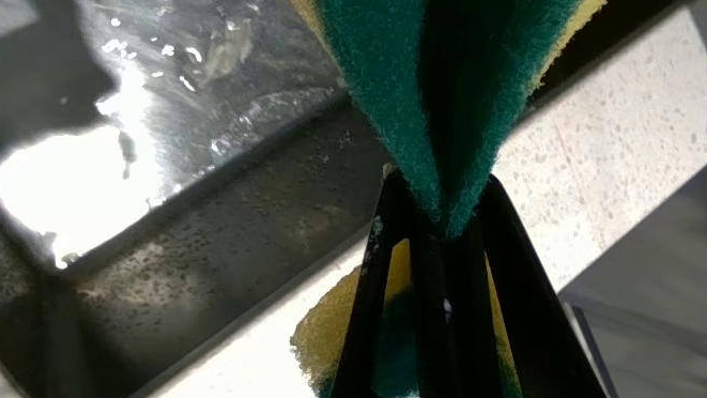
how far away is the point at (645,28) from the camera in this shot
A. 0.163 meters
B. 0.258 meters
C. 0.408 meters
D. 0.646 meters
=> C
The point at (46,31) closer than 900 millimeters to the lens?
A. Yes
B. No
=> A
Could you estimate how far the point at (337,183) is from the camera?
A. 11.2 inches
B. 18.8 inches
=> B
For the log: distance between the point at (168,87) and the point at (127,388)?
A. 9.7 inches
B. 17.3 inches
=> A
